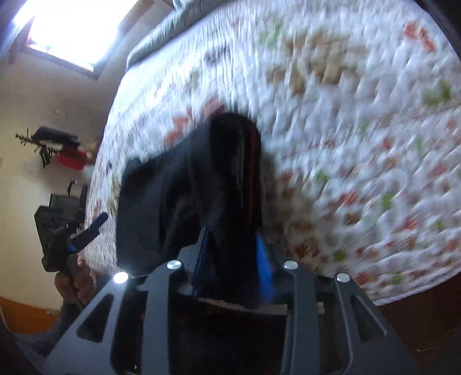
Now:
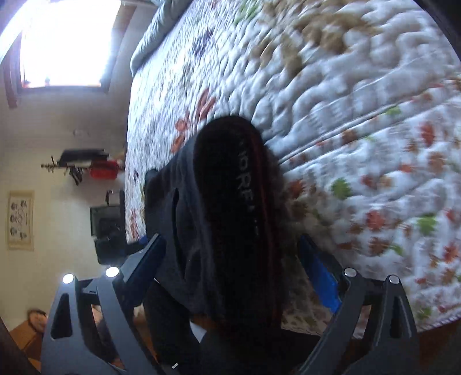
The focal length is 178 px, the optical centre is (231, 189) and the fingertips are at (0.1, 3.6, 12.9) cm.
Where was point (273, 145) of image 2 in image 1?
[270, 143]
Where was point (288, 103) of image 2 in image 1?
[288, 113]
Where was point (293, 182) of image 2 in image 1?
[284, 171]
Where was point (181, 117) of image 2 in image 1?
[182, 114]
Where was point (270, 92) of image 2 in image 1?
[275, 104]
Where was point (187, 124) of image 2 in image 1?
[187, 121]
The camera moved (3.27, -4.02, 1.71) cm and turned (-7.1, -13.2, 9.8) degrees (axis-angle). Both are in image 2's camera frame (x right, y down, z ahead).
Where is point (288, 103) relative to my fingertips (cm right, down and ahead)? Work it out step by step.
Same point in image 1: (288, 113)
Lens distortion: large, but it mostly cancels out here
Without the rotation = (288, 113) rotated by (7.1, 13.2, -9.8) degrees = (325, 61)
Parallax in y = 61 − 103 = -42 px
Pixels from centre = 61 − 189 = -128 px
Depth = (focal length × move down − pixels from centre × move ahead) / parallax = (178 × (-4.02) − (-128) × 1.71) / (-42) = (-715.56 − (-218.88)) / (-42) = -496.68 / (-42) = 11.8 cm
Right of the camera ≈ 4.3 cm
Down from the camera ≈ -6.5 cm
Offset = (right, down, depth) − fingertips = (4.3, -6.5, 11.8) − (0.1, 3.6, 12.9) = (4.2, -10.1, -1.1) cm
Between the fingers? no
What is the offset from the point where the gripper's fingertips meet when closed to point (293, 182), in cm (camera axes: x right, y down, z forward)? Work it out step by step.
Same point in image 1: (284, 171)
Lens distortion: small
Without the rotation = (284, 171) rotated by (7.1, 13.2, -9.8) degrees = (328, 131)
Parallax in y = 131 − 182 = -51 px
Pixels from centre = 131 − 189 = -58 px
Depth = (focal length × move down − pixels from centre × move ahead) / parallax = (178 × (-4.02) − (-58) × 1.71) / (-51) = (-715.56 − (-99.18)) / (-51) = -616.38 / (-51) = 12.1 cm
Right of the camera ≈ 4.4 cm
Down from the camera ≈ -0.5 cm
Offset = (right, down, depth) − fingertips = (4.4, -0.5, 12.1) − (0.1, 3.6, 12.9) = (4.3, -4.1, -0.8) cm
Between the fingers? no
